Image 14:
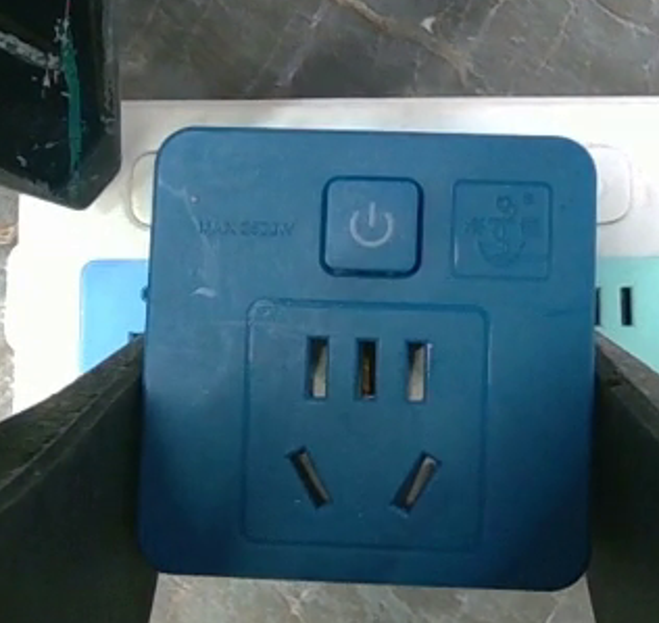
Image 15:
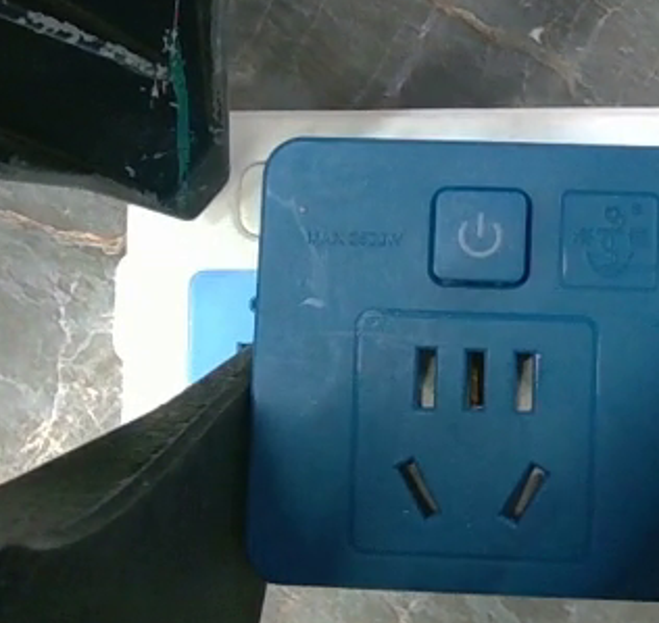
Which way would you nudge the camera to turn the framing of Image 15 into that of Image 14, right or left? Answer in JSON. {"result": "right"}
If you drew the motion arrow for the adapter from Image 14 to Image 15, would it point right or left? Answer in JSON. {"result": "right"}
